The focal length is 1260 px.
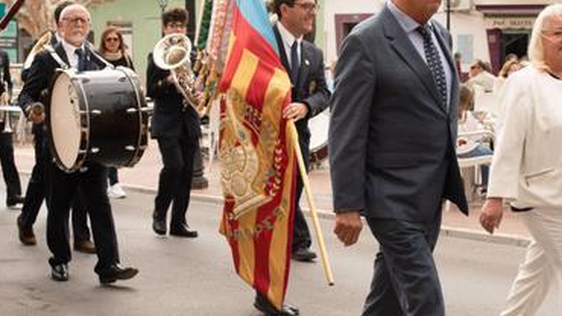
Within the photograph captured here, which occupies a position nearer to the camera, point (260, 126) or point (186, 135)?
point (260, 126)

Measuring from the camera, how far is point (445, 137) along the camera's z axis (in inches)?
204

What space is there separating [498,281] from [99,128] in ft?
9.93

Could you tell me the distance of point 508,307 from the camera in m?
6.47

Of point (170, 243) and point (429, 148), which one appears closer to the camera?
point (429, 148)

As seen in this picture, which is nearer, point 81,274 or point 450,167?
point 450,167

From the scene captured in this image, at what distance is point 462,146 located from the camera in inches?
506

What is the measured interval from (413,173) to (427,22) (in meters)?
0.65

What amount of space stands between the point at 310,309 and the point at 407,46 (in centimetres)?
318

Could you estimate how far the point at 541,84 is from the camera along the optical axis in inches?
234

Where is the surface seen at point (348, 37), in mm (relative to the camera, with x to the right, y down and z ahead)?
(278, -496, 5157)

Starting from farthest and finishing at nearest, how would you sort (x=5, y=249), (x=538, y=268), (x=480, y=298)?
(x=5, y=249)
(x=480, y=298)
(x=538, y=268)

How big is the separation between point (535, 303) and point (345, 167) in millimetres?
1880

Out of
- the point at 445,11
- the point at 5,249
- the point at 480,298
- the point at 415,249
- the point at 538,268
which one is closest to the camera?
the point at 415,249

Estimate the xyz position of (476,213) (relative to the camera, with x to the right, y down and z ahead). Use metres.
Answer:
(2.00, 0.57, 12.84)

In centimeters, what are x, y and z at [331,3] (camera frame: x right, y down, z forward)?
(164, -497, 4046)

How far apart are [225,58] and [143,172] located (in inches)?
385

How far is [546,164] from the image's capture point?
19.4ft

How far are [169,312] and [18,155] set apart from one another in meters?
13.9

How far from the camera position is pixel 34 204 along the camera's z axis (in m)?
10.9

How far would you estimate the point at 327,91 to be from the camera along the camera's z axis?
345 inches

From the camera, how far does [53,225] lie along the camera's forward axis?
912 cm

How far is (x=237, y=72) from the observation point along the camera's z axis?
7513 mm
